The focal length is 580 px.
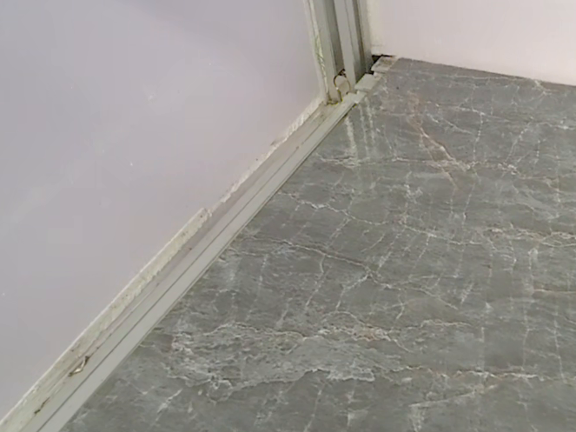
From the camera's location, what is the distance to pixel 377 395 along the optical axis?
23.8cm

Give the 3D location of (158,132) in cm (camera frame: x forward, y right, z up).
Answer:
(37.4, -6.8, 4.3)

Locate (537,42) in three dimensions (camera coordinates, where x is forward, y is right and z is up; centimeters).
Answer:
(41.5, 18.5, 12.1)

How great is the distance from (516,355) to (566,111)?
7.82 inches

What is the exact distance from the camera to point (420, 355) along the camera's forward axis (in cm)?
24.7

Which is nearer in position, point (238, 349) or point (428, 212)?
point (238, 349)

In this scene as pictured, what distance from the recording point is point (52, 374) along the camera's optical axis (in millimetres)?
330

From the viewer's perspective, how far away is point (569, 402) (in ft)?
0.690

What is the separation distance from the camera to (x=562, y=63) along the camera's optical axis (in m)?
0.410

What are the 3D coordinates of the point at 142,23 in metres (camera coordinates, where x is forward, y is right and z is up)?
(0.360, -0.071, 0.095)

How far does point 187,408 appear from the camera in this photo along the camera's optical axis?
0.850 ft

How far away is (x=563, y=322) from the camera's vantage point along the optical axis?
0.241 m

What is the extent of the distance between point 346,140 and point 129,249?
0.143 meters

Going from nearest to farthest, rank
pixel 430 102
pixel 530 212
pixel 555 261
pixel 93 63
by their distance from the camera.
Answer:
1. pixel 555 261
2. pixel 530 212
3. pixel 93 63
4. pixel 430 102

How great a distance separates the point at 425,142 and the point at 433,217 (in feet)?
0.235

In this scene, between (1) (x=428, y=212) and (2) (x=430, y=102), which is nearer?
(1) (x=428, y=212)

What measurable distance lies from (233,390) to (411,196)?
5.68 inches

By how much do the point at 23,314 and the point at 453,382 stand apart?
0.211 meters

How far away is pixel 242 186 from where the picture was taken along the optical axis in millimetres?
386

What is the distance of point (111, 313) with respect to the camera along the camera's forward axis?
357 mm

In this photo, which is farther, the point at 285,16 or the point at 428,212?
the point at 285,16

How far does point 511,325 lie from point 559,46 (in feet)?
0.816

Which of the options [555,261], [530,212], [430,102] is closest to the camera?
[555,261]
